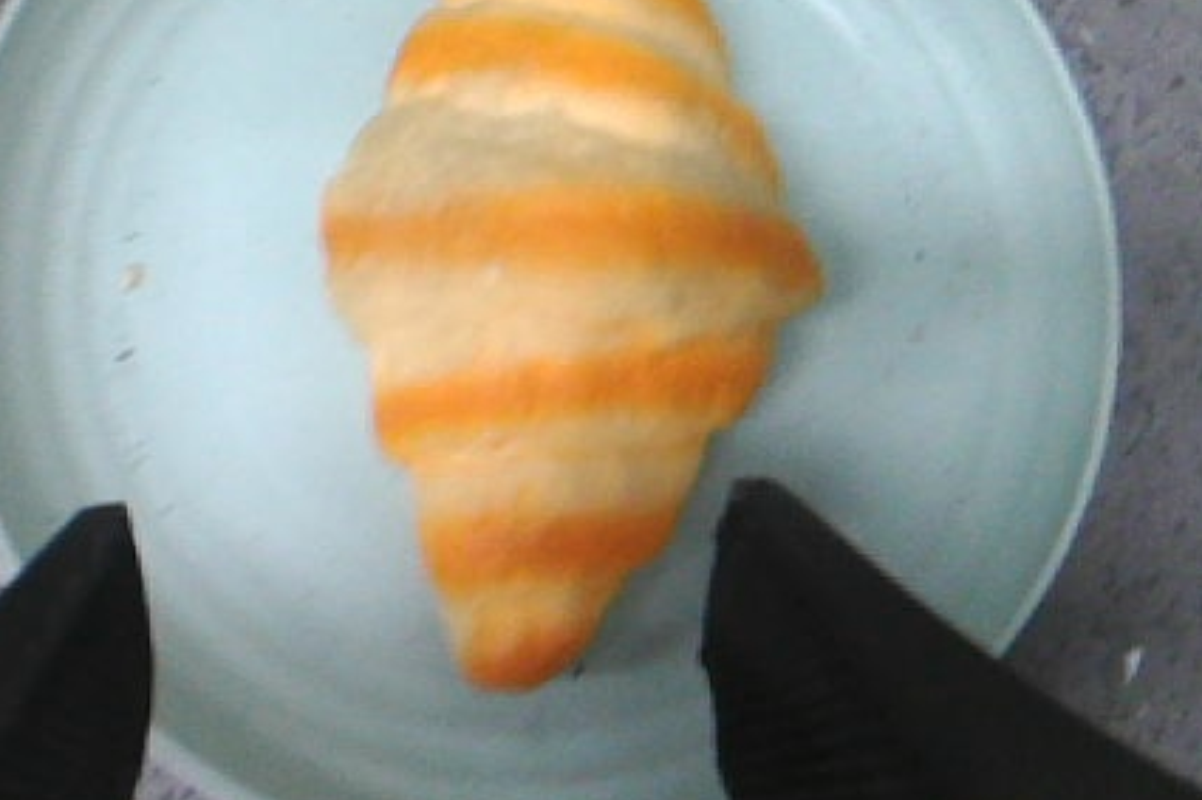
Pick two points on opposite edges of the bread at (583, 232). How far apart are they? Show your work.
Actual size ≈ 7.8 cm
Endpoints: (345, 316), (777, 164)
Size in the image = √((777 − 345)² + (316 − 164)²) = 458 px
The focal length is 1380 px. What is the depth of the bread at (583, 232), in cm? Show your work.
Depth = focal length × actual size ÷ size in the image = 1380 × 7.8 ÷ 458 = 23.5 cm
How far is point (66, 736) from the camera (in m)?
0.09
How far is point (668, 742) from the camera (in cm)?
23.8
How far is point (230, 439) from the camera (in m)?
0.25
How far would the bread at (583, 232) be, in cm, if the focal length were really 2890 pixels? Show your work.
Depth = focal length × actual size ÷ size in the image = 2890 × 7.8 ÷ 458 = 49.2 cm
